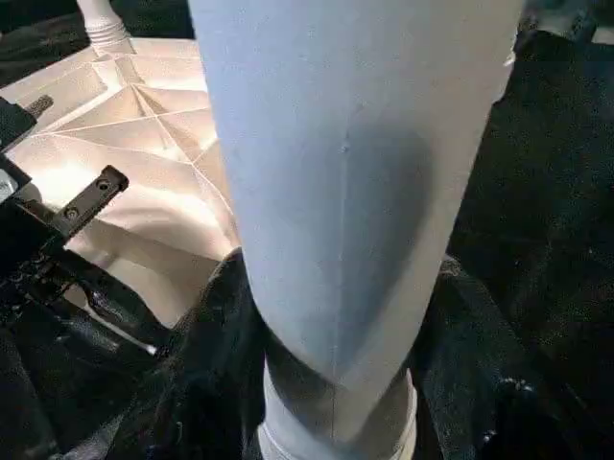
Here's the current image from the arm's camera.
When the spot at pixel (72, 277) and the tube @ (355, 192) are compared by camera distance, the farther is the spot at pixel (72, 277).
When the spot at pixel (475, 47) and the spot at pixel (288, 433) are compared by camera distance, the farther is the spot at pixel (288, 433).
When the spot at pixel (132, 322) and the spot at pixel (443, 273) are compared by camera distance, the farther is the spot at pixel (132, 322).
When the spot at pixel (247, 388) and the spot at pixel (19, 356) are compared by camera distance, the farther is the spot at pixel (19, 356).
